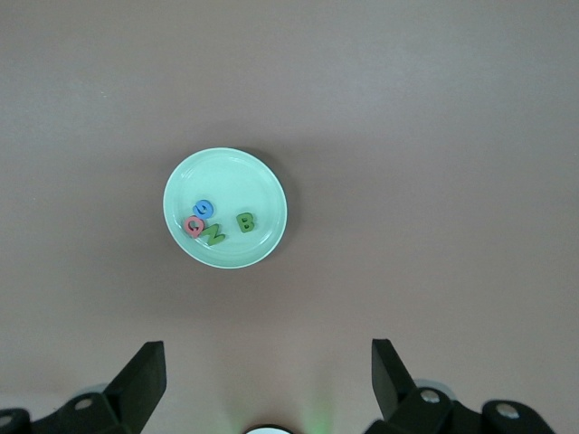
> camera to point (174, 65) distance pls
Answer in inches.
Approximately 20.5 in.
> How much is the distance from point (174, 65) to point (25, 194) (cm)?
It's about 35.1 cm.
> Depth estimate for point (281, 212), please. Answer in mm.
Its depth is about 560 mm.
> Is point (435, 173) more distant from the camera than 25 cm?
Yes.
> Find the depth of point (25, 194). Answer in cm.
Somewhere near 60.1 cm.
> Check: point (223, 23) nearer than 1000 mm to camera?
Yes.
